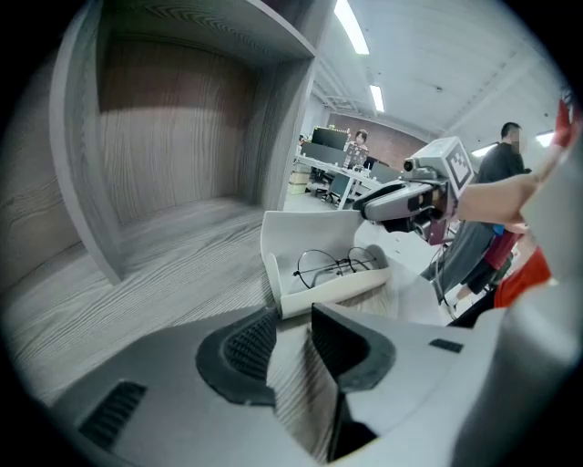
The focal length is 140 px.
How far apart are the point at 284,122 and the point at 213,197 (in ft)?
0.645

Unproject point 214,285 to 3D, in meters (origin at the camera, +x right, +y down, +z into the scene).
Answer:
(-0.074, 0.051, 0.117)

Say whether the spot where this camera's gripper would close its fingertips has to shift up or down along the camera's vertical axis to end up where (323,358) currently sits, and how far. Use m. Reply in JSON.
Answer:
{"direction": "down", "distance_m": 0.045}

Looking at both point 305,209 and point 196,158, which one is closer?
point 196,158

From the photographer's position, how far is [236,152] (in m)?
0.242

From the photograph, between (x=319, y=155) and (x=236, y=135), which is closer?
(x=236, y=135)

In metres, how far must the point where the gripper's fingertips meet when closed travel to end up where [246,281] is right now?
0.058

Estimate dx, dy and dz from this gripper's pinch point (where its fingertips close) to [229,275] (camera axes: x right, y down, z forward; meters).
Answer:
(-0.072, -0.010, 0.022)

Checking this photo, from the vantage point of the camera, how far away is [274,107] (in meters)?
0.179

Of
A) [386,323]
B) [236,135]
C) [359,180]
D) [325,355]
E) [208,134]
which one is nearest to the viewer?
[386,323]

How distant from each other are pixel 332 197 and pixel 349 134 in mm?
1354

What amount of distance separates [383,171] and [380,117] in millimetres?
3352

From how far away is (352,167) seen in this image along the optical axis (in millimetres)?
1938

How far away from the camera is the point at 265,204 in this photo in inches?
10.31

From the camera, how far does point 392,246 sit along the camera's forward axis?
5.816 feet

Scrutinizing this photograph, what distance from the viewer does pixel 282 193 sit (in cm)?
24.1

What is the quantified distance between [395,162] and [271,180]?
478.4cm

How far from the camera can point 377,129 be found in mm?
3169

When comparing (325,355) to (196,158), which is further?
(196,158)

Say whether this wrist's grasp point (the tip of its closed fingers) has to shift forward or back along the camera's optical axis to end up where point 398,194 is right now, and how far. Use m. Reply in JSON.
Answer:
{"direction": "forward", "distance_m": 0.026}

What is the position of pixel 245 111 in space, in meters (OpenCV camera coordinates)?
(-0.087, -0.232, 0.204)

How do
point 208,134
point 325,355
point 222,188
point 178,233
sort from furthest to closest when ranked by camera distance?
point 222,188, point 208,134, point 178,233, point 325,355

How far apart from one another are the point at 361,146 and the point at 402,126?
269.9 centimetres

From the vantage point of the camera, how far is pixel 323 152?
201.2 cm

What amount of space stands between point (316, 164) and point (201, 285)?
2411mm

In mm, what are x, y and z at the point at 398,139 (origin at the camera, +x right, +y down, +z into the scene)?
(3145, -2753, 2926)

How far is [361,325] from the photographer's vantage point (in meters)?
0.060
